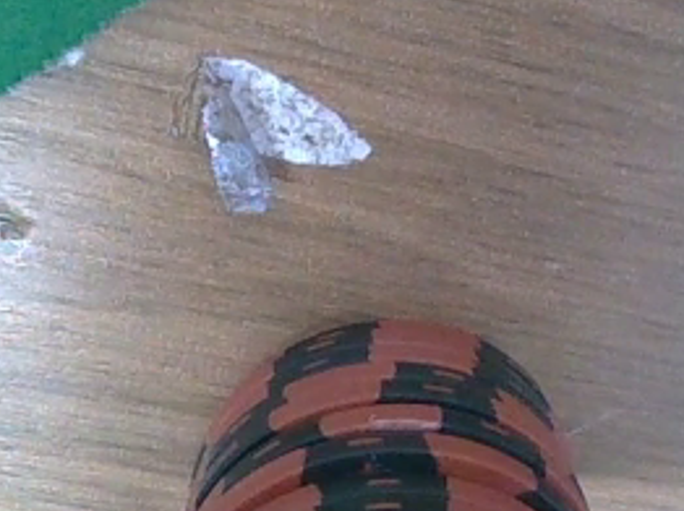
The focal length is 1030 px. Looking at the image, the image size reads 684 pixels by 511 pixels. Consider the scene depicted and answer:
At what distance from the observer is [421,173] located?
9.9 centimetres

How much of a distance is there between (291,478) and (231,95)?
0.04m

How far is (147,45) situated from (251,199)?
1.6cm

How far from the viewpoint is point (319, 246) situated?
0.331 feet

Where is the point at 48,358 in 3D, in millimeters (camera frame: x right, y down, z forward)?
(-30, 11, 104)

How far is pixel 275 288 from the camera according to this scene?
0.336ft

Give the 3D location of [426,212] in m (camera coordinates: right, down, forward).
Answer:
(0.008, -0.004, 0.100)

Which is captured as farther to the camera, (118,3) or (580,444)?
(580,444)

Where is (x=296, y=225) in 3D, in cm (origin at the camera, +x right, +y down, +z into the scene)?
(-0.4, -0.3, 10.0)

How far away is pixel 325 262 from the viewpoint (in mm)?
102

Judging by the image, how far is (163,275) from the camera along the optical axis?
10.1cm

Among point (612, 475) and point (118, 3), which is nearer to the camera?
point (118, 3)

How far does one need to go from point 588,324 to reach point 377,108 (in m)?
0.03

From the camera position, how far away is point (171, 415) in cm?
10.7

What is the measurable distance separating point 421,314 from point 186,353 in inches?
0.96

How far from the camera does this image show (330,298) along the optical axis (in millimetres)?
103

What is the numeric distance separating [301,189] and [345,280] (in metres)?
0.01

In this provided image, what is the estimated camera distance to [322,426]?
0.09 metres

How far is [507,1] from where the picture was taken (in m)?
0.09

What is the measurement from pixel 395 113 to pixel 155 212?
25 mm
